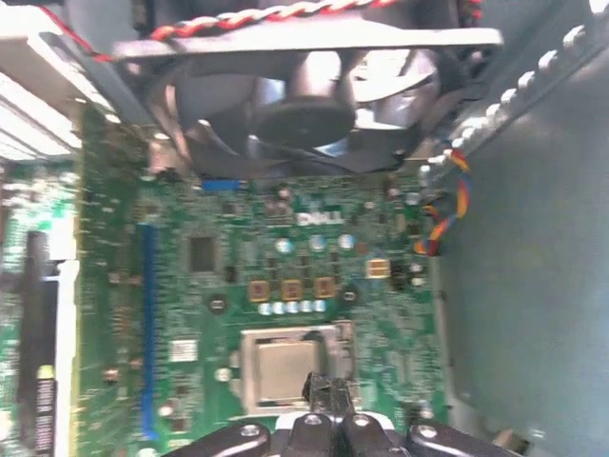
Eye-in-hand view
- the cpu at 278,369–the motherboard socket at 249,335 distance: 2.4 centimetres
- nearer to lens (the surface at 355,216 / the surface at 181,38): The surface at 181,38
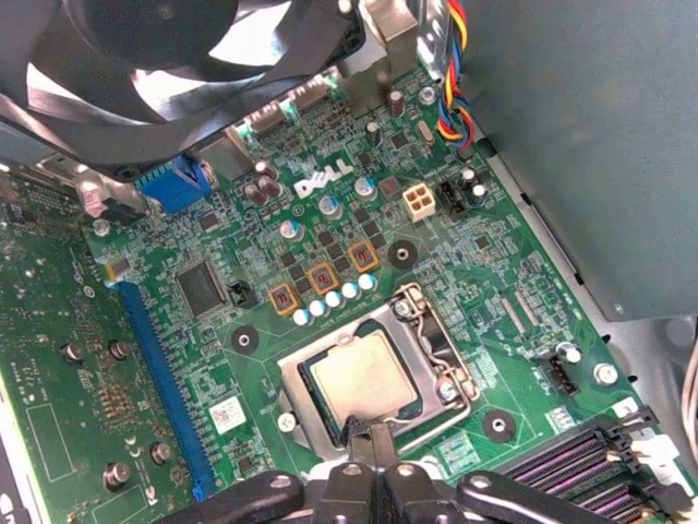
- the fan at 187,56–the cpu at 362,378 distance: 12.2 centimetres
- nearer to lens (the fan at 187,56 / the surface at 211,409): The fan at 187,56
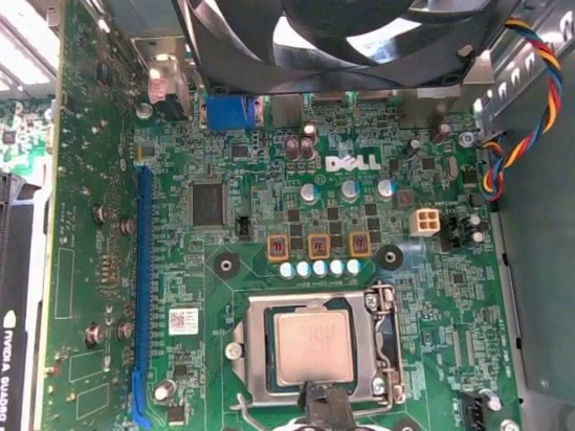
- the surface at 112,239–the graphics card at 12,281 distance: 4.2 centimetres
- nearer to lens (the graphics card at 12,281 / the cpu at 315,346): The graphics card
